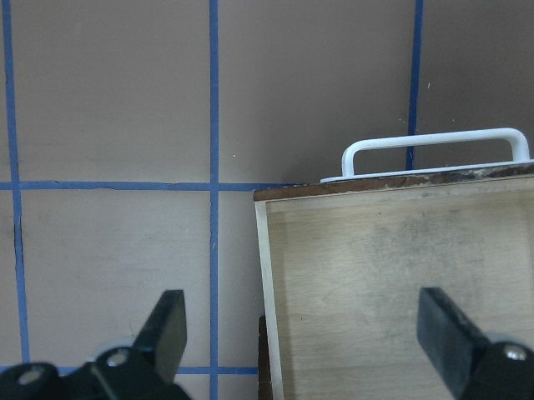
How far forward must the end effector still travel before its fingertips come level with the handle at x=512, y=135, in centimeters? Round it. around 20 centimeters
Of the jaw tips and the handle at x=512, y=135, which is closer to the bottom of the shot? the jaw tips
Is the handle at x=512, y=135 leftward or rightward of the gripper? right
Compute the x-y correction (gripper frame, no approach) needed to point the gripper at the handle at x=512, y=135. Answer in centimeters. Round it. right by 19 centimeters; up by 6 centimeters
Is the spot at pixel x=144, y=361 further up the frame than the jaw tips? no
